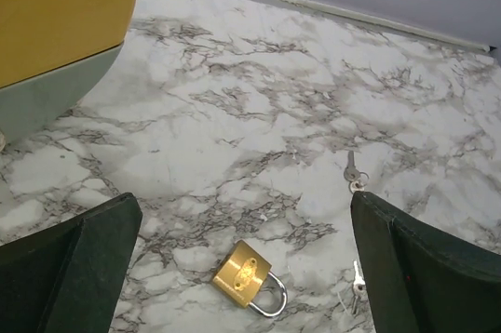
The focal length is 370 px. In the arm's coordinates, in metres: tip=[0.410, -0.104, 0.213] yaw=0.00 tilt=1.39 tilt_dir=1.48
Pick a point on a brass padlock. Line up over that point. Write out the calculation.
Brass padlock: at (241, 275)
Where the gripper would land: (149, 278)
Error right in the picture ~ 0.077 m
Error up in the picture ~ 0.005 m
Picture right, in the arm's axes = (cos(yaw), sin(yaw)) = (cos(0.00), sin(0.00)) = (1.000, 0.000)
Picture up, in the arm's axes = (-sin(yaw), cos(yaw)) = (0.000, 1.000)
Move = error right * picture right + error up * picture up = 0.077 * (1.000, 0.000) + 0.005 * (0.000, 1.000) = (0.077, 0.005) m
Goal = tip + move = (0.410, -0.104) + (0.077, 0.005) = (0.487, -0.099) m
Length of the move = sqrt(0.077**2 + 0.005**2) = 0.077 m
Lined up before the move (within 0.02 m)? 0.077 >= 0.02, so no
